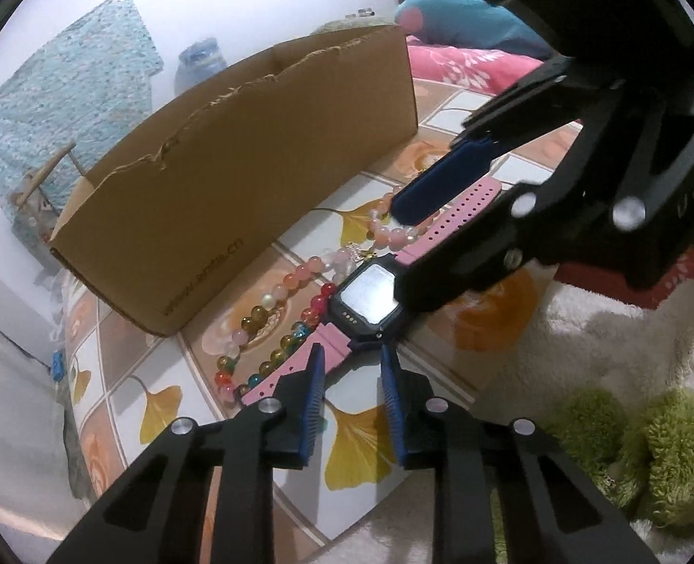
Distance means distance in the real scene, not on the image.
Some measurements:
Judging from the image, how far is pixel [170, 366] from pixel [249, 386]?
About 75 mm.

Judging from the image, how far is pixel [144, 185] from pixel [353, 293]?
About 128 mm.

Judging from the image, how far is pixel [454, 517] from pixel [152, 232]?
About 180 mm.

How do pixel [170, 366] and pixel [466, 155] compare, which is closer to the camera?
Pixel [466, 155].

